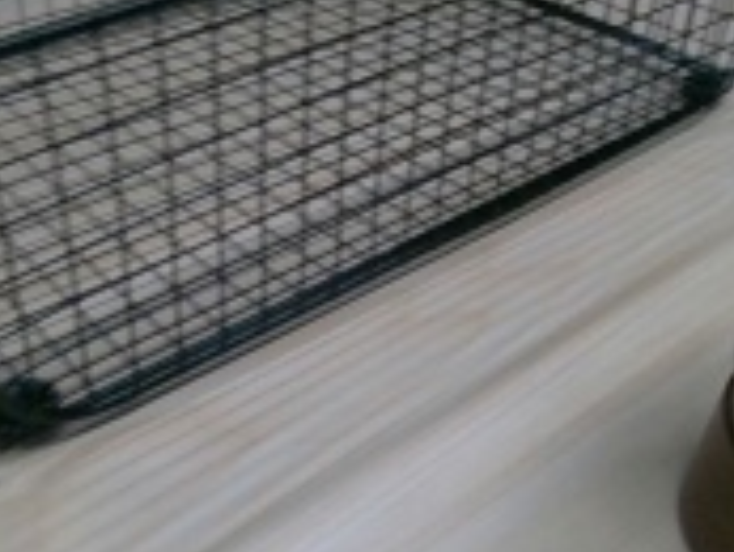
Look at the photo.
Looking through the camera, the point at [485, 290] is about 11.1 in away.
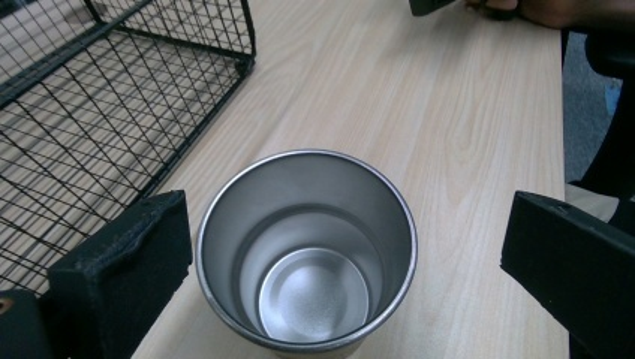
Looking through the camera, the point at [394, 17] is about 14.3 in away.
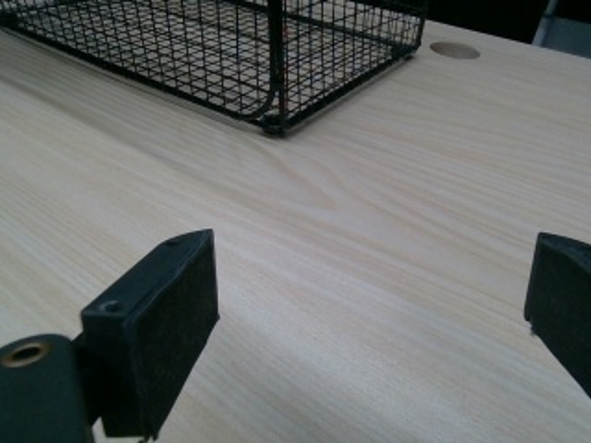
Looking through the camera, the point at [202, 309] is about 3.5 in away.
